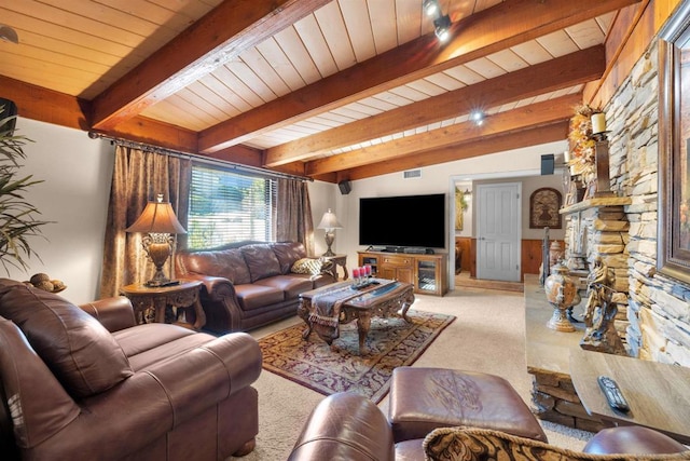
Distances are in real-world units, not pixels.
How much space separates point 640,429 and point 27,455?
168 cm

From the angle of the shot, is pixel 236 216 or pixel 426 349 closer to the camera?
pixel 426 349

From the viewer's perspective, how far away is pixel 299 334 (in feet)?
10.2

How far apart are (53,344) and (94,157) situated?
2540 mm

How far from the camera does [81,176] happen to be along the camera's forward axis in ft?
8.96

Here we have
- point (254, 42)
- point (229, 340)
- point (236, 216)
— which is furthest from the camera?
point (236, 216)

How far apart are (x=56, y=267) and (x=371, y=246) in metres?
4.40

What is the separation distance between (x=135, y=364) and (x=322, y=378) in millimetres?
1250

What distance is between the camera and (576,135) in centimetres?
266

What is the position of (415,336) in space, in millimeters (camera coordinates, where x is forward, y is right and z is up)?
(3057, 736, -1102)

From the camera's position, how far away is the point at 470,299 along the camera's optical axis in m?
4.62

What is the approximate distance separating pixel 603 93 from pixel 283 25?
2712 millimetres

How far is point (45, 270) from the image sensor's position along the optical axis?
2531mm

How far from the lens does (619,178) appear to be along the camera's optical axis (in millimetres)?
2105

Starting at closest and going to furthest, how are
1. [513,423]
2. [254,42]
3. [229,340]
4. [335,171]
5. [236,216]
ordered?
[513,423] → [229,340] → [254,42] → [236,216] → [335,171]

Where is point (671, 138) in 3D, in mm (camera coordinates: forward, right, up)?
(1281, 1425, 401)

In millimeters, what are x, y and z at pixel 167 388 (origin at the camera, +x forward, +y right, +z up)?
(1105, -669, -594)

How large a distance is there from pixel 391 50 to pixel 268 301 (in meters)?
2.67

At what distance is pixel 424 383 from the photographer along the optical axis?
1307mm

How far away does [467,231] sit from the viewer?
7512mm

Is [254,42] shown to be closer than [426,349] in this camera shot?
Yes

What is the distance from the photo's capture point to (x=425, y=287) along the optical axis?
199 inches

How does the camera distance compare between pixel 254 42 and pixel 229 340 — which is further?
pixel 254 42
